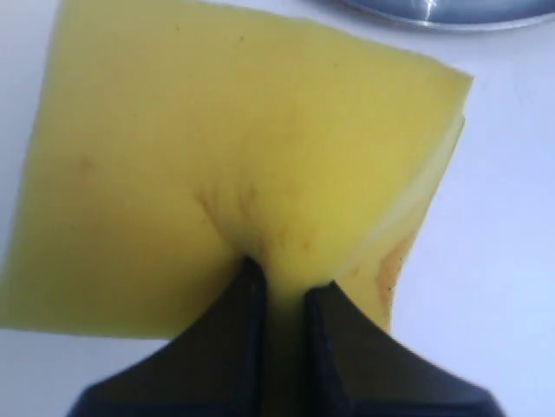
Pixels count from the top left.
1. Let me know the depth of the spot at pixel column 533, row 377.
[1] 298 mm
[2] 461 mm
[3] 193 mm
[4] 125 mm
3
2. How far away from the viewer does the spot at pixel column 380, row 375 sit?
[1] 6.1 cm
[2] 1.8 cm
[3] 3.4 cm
1
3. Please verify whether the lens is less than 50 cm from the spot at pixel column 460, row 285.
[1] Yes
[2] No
1
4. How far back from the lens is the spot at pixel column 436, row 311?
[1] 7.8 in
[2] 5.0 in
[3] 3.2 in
1
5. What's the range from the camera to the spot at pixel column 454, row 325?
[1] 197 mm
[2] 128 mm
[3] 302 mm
1
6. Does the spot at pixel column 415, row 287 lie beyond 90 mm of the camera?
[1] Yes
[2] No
1
